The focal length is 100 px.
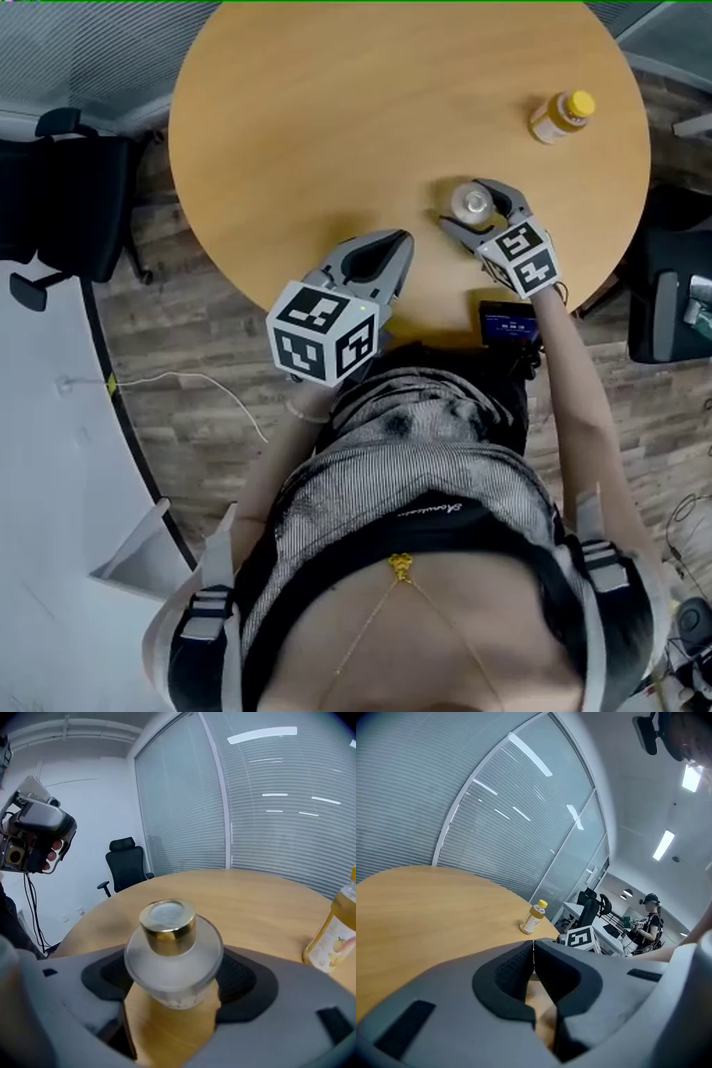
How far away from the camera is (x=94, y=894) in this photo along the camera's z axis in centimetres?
121.9

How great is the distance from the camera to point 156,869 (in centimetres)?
137.2

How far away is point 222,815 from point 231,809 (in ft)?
0.25

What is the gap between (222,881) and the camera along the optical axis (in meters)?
0.47

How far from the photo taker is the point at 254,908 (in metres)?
0.26

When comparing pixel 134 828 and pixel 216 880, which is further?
pixel 134 828

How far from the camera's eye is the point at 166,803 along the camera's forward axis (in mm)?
859

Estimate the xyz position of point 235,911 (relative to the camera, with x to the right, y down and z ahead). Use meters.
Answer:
(0.155, 0.058, 0.259)

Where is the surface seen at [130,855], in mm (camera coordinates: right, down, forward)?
(-626, -467, 1283)

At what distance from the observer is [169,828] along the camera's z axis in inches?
37.76

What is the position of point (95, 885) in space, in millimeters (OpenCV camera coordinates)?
(-1118, -68, 1211)

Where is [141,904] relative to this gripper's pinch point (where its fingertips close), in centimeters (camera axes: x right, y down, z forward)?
(-11.8, -0.6, 24.9)

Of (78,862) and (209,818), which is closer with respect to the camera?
(209,818)

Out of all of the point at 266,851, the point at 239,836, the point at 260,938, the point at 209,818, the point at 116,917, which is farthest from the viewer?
the point at 209,818

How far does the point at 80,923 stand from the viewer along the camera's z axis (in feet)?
0.87

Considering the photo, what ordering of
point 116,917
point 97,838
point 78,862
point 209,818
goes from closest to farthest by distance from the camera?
point 116,917
point 209,818
point 78,862
point 97,838

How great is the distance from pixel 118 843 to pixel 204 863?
115.1 centimetres

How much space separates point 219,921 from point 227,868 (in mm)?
590

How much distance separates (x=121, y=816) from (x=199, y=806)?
1.15 meters

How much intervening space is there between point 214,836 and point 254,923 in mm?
687

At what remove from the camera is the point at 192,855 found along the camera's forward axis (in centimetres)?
90.4

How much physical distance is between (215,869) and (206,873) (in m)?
0.11

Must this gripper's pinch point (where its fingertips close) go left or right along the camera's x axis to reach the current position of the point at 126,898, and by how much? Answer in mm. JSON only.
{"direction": "left", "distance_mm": 208}

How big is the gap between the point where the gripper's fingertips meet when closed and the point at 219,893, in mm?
308

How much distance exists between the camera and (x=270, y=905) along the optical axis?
25.7cm

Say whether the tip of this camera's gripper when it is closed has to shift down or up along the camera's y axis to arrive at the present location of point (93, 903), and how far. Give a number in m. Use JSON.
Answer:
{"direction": "down", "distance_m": 0.128}

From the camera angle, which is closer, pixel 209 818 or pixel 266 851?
pixel 266 851
